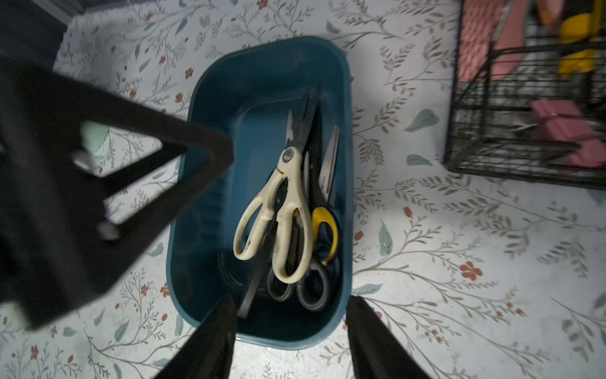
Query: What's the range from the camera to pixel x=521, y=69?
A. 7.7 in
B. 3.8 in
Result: A. 7.7 in
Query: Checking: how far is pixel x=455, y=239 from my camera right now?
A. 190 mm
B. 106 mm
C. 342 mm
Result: A. 190 mm
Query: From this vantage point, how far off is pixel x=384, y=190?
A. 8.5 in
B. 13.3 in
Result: A. 8.5 in
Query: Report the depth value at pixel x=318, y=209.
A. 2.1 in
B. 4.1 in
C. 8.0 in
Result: C. 8.0 in
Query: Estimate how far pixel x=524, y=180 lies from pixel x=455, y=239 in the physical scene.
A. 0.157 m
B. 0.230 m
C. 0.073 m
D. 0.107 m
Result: C. 0.073 m
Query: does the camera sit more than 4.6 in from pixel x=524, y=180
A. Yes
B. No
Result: A. Yes
